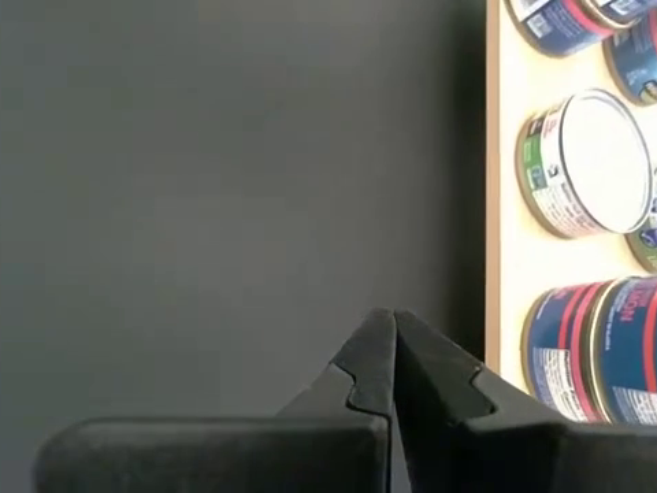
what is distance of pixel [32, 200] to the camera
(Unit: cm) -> 18.5
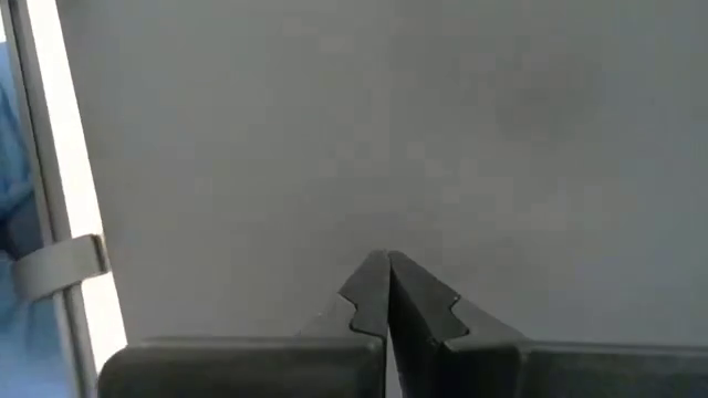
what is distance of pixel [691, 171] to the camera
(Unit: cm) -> 15.6
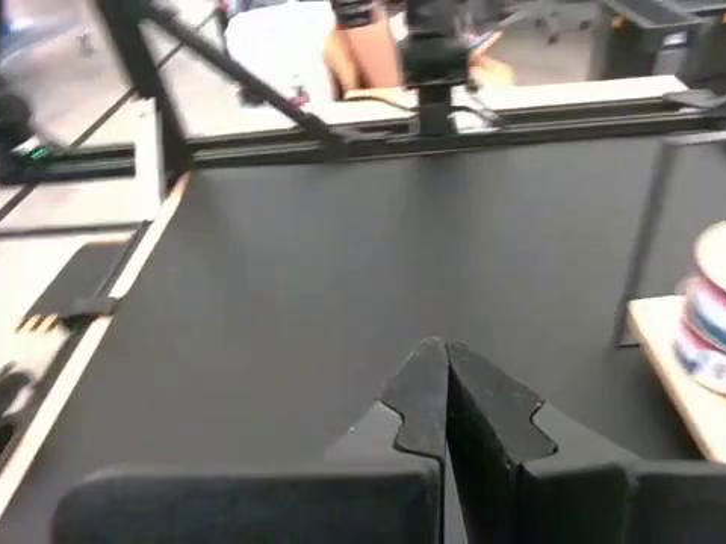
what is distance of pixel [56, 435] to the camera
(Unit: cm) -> 40.3
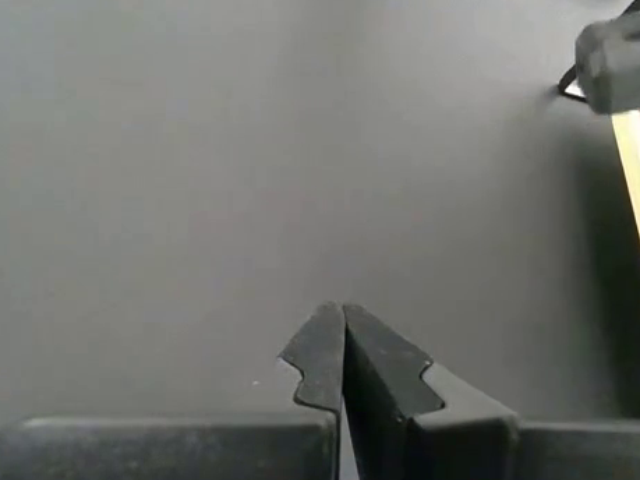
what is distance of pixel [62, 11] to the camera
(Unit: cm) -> 24.1
